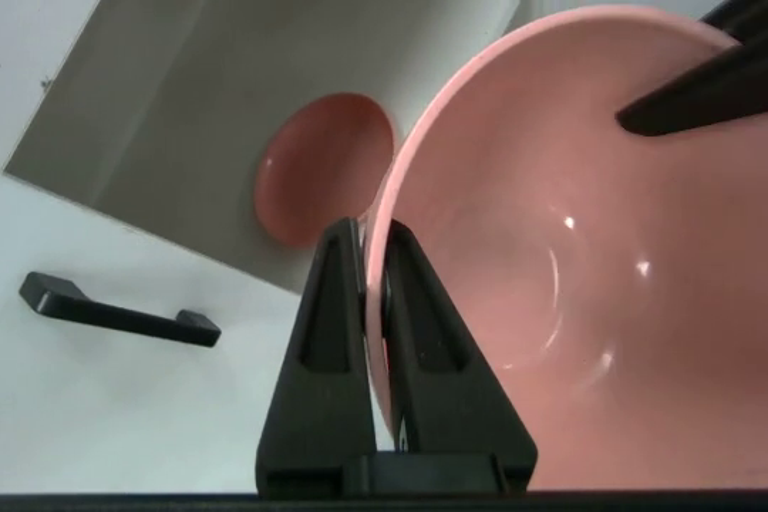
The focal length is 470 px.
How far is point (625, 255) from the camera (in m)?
0.173
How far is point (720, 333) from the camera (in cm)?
16.0
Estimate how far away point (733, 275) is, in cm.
15.8
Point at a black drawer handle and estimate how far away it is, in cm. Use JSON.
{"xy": [53, 296], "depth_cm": 20.6}
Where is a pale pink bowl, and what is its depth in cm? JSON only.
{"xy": [602, 233], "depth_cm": 17.3}
